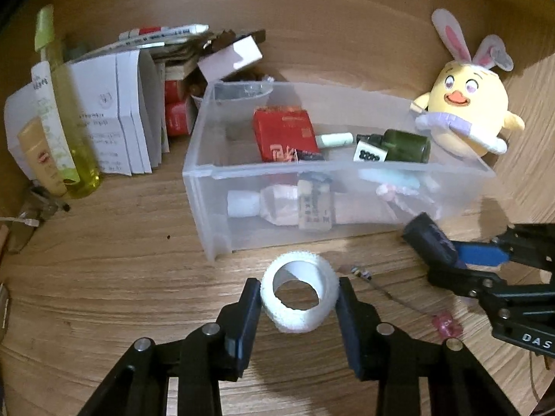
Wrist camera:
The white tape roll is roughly 39 mm across.
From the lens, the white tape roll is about 120 mm away.
